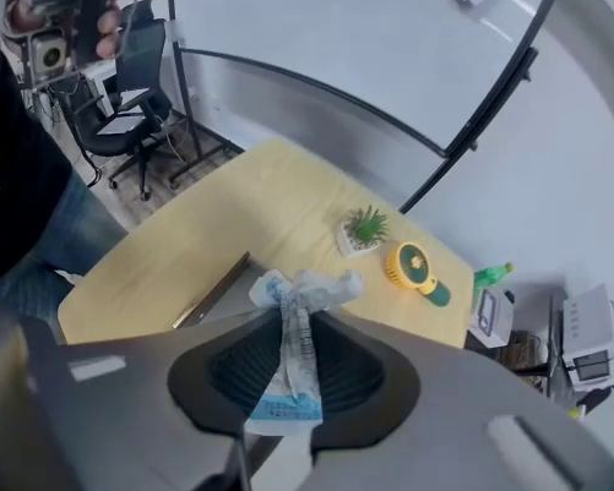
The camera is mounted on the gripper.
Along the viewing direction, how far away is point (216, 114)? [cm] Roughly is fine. Maybe 113 centimeters.
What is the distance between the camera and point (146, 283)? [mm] Depth: 229 millimeters.
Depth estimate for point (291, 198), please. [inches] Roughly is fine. 14 inches.
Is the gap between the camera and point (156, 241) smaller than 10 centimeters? nope
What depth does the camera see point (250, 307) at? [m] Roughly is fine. Depth: 0.25 meters.
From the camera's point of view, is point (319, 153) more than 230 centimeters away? nope
